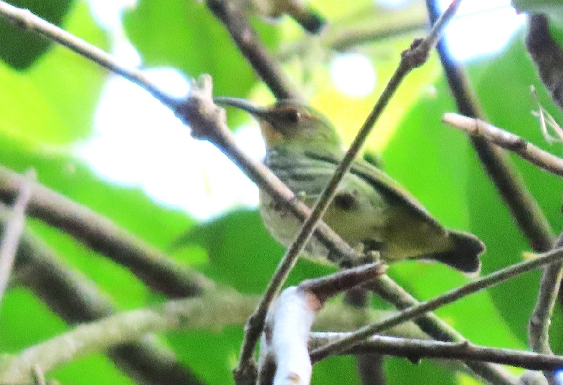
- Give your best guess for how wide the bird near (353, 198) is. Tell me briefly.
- To grasp the bird near (353, 198), the gripper must open about 36 millimetres.
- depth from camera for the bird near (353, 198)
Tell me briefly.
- Seen from the camera, the bird near (353, 198) lies at a depth of 378 millimetres.
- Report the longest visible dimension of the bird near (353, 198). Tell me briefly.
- In the real world, the longest dimension of the bird near (353, 198) is about 103 millimetres.
